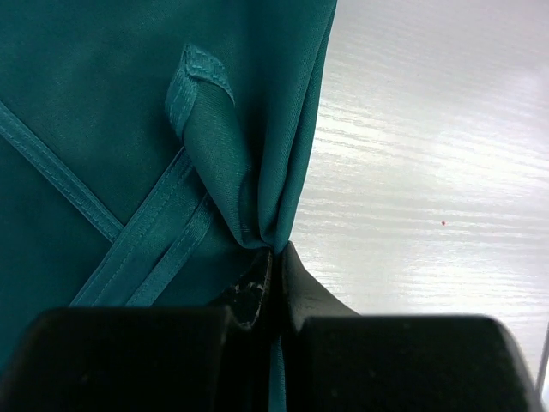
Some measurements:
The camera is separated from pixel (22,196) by 12.6 cm.
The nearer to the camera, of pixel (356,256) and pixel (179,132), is pixel (179,132).
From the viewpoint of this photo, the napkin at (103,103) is 12.9 cm away.
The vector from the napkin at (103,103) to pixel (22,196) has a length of 4.6 cm.
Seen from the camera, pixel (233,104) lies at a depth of 13.2 cm.
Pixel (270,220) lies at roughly 13.4 cm from the camera.
